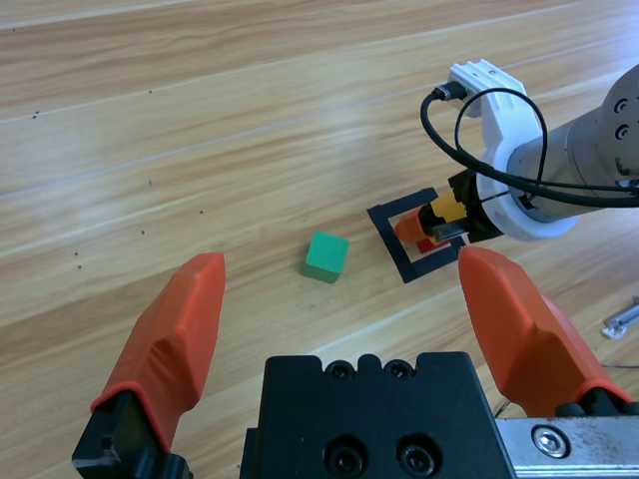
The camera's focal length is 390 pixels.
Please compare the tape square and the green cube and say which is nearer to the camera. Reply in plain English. The green cube, by the look of it.
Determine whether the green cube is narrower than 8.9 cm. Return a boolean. True
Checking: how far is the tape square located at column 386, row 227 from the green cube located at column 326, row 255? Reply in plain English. They're about 10.9 cm apart.
